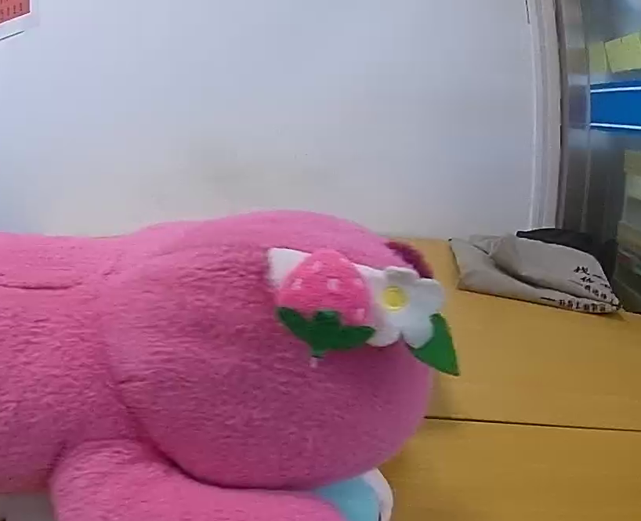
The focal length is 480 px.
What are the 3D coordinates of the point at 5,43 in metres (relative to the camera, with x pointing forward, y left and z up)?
(1.072, 0.821, 0.693)

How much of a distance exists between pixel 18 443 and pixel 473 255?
33.75 inches

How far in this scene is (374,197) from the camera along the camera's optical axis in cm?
116.4

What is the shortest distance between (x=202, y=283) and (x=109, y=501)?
0.282ft

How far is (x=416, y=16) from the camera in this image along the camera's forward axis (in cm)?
104.3

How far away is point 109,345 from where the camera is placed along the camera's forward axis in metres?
0.166

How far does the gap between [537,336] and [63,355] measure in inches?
24.14

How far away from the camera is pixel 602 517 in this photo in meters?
0.286

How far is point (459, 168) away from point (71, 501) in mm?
1123

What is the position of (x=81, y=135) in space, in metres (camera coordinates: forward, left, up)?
(1.148, 0.604, 0.367)

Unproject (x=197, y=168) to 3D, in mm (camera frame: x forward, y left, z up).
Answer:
(1166, 292, 236)

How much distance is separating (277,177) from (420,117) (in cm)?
37.5

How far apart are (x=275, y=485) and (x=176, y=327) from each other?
0.225 ft

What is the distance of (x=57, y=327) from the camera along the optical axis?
0.547ft

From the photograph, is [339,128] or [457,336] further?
[339,128]

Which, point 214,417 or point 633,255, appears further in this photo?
point 633,255

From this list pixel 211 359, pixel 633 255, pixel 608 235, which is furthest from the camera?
pixel 608 235

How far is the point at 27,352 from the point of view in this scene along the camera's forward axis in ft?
0.521

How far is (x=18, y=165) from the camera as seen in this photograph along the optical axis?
117.0 cm

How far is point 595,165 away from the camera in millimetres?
1039

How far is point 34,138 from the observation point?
3.772 feet

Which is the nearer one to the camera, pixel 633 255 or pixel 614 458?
pixel 614 458

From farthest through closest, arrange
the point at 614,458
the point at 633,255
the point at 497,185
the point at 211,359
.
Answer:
the point at 497,185
the point at 633,255
the point at 614,458
the point at 211,359
